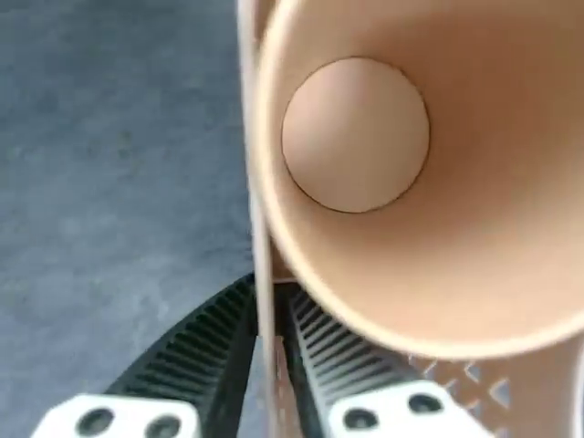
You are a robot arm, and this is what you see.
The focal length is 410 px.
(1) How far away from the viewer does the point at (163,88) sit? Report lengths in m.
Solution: 0.261
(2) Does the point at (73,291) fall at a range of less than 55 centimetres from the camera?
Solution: Yes
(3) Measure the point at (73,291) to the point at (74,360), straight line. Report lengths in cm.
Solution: 4.7
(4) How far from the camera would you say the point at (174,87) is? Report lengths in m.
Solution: 0.260
